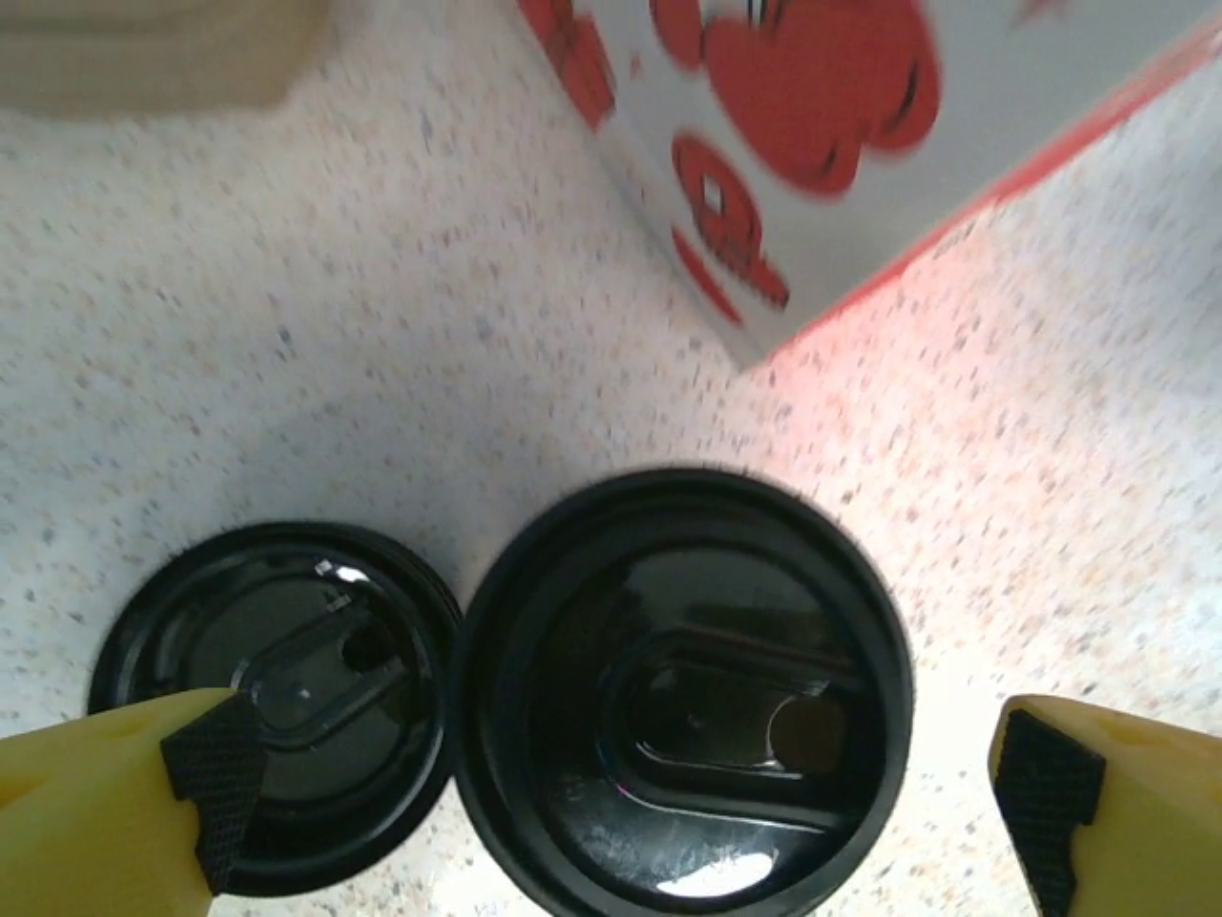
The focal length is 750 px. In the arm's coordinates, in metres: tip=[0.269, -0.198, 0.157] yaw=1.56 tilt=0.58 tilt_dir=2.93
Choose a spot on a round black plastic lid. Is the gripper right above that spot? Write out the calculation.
Round black plastic lid: at (329, 621)
Going straight down, the gripper lands at: (596, 677)
Error right in the picture ~ -0.065 m
Error up in the picture ~ -0.001 m
Picture right, in the arm's axes = (cos(yaw), sin(yaw)) = (cos(1.56), sin(1.56)) = (0.011, 1.000)
Picture up, in the arm's axes = (-sin(yaw), cos(yaw)) = (-1.000, 0.011)
Move = error right * picture right + error up * picture up = -0.065 * (0.011, 1.000) + (-0.001) * (-1.000, 0.011) = (0.000, -0.065) m
Goal = tip + move = (0.269, -0.198) + (0.000, -0.065) = (0.269, -0.263) m
Length of the move = sqrt(0.000**2 + (-0.065)**2) = 0.065 m
Lined up (within 0.02 m)? 0.065 >= 0.02, so no
